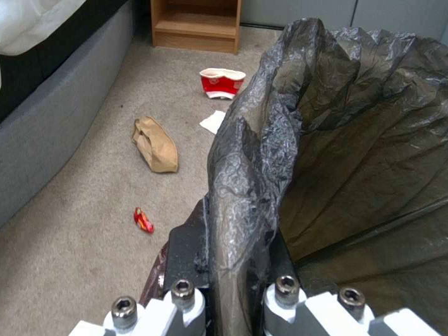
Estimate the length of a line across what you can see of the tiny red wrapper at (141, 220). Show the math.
True span: about 6.5 cm
Edge pixels: (134, 210), (150, 233)
Span in the image = sqrt((150 - 134)^2 + (233 - 210)^2) = 28 px
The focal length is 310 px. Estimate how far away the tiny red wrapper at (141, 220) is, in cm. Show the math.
Depth = focal length * true span / span in the image = 310 * 6.5 / 28 = 72.0 cm
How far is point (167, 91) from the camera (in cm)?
115.2
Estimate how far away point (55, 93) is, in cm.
77.3
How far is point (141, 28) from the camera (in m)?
1.480
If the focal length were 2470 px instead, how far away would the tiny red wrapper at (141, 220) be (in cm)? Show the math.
Depth = focal length * true span / span in the image = 2470 * 6.5 / 28 = 573.4 cm
